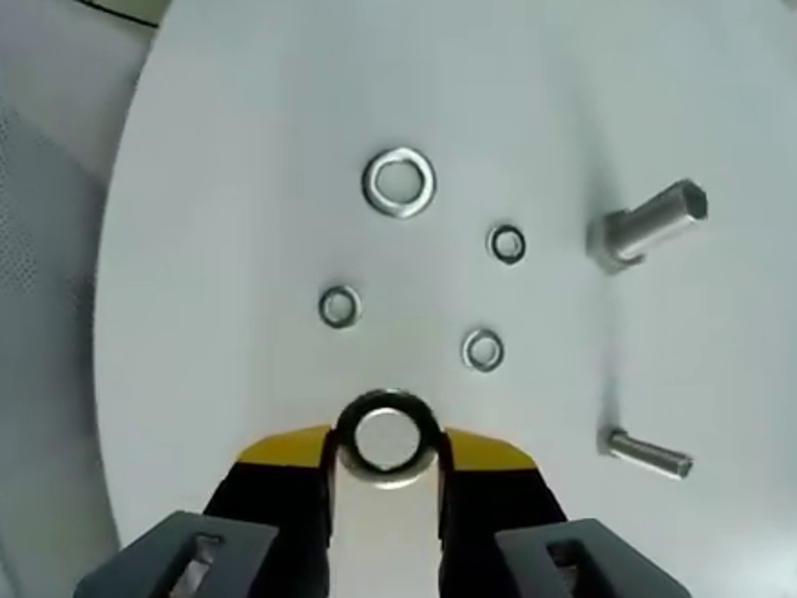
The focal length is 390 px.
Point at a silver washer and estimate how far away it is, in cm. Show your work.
Location: (401, 156)
Edges: (368, 199), (431, 167)
Apparent size = √((431 − 368)² + (199 − 167)²) = 71 px
Physical size ≈ 3.4 cm
Depth = focal length × physical size ÷ apparent size = 390 × 3.4 ÷ 71 = 18.7 cm
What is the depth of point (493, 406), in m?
0.154
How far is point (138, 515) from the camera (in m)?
0.147
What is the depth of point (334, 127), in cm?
18.5
